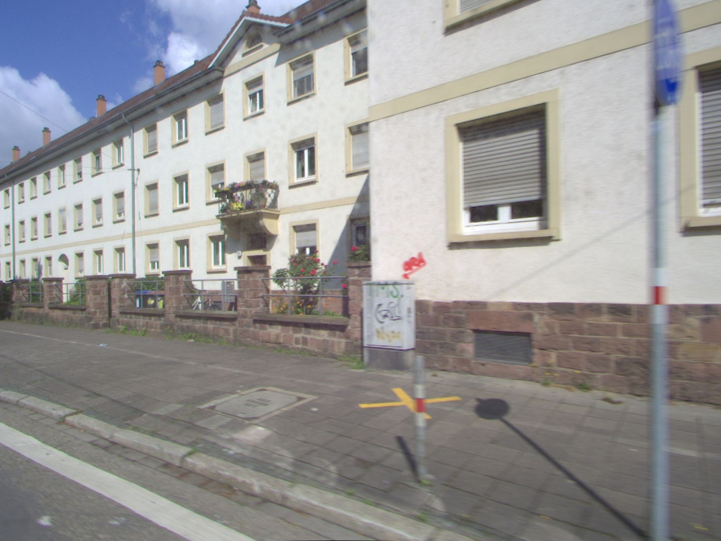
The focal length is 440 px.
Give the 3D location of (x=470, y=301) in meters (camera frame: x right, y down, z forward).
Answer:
(1.54, 0.42, 6.32)

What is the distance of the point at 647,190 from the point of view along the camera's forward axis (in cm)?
517

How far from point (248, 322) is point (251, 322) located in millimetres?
80

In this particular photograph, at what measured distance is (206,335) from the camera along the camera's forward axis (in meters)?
9.82

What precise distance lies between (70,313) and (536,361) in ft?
48.3

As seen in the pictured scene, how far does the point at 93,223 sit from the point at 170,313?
66.4 feet

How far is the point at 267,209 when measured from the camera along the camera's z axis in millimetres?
16425

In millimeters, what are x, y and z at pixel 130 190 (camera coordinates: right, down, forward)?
(-12798, -4251, 24045)

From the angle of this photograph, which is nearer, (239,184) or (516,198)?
(516,198)

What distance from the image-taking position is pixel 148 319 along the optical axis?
11.4 m

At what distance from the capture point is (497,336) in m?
6.21

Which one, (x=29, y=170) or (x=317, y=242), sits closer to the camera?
(x=317, y=242)

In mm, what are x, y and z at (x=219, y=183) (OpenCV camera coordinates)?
(-6300, -3747, 19551)

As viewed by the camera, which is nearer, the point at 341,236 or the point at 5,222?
the point at 341,236

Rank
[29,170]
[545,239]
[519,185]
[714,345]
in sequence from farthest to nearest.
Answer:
1. [29,170]
2. [519,185]
3. [545,239]
4. [714,345]

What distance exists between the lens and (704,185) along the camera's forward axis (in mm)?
4975

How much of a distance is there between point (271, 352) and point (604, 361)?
5.52 metres

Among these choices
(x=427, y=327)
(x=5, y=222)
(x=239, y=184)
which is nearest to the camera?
(x=427, y=327)

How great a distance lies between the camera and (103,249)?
26.0m

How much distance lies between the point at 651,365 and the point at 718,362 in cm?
57

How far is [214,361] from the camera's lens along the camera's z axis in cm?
776

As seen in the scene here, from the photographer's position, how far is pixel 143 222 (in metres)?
23.1

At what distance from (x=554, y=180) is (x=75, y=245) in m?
31.1
